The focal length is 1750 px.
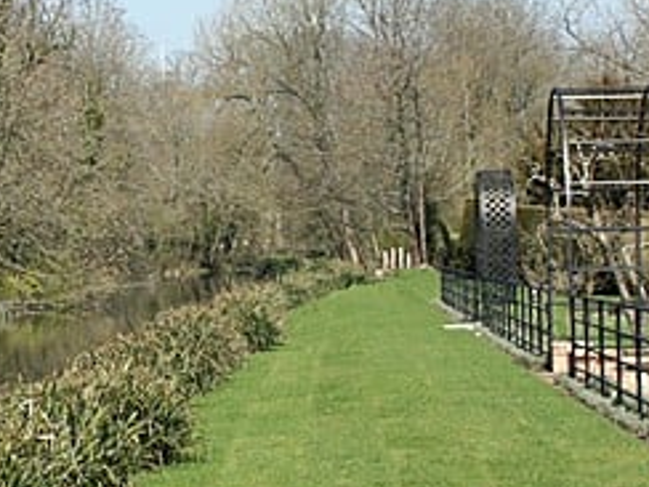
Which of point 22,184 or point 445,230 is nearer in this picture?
point 22,184

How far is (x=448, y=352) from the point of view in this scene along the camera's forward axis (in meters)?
24.8

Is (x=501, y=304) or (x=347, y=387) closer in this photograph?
(x=347, y=387)

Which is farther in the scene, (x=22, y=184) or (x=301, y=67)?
(x=301, y=67)

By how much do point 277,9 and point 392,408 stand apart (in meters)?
49.9

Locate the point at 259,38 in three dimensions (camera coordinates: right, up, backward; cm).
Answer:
(-243, 769, -6607)

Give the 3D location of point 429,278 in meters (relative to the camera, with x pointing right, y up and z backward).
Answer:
(3.39, -1.12, -56.26)

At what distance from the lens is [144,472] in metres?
13.2

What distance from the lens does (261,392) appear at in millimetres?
19791

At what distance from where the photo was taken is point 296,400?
18.7 meters

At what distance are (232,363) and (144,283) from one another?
104 ft

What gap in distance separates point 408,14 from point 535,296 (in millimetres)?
42759

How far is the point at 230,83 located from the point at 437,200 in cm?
917

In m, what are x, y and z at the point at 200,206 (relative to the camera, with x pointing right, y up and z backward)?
(-4.10, 1.23, -58.47)

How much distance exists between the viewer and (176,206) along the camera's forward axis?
5735 centimetres

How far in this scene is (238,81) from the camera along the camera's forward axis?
65.6m

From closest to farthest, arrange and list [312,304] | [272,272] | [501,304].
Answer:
1. [501,304]
2. [312,304]
3. [272,272]

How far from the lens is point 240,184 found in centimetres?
5980

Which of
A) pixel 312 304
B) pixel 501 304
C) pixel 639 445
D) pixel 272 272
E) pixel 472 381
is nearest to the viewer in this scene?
pixel 639 445

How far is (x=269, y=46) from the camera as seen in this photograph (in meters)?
65.9

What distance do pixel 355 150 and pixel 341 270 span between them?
10.3m

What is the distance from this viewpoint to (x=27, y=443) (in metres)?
9.24

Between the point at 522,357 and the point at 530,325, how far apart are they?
2.72 ft
